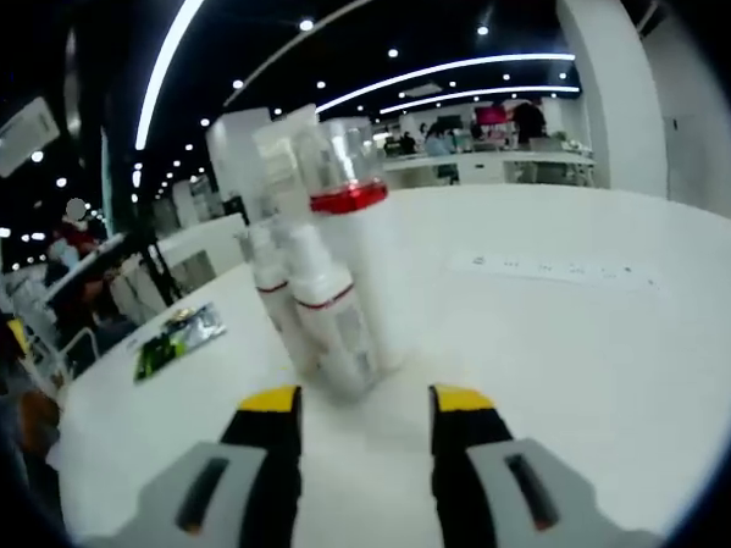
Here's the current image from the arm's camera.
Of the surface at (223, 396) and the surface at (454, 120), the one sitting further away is the surface at (454, 120).
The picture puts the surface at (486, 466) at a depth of 0.05 metres.
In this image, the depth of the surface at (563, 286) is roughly 0.20 metres.
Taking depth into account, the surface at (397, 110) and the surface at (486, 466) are 6.45 metres apart.
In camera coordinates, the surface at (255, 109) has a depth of 3.84 metres.
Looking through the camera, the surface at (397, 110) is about 5.12 metres away.
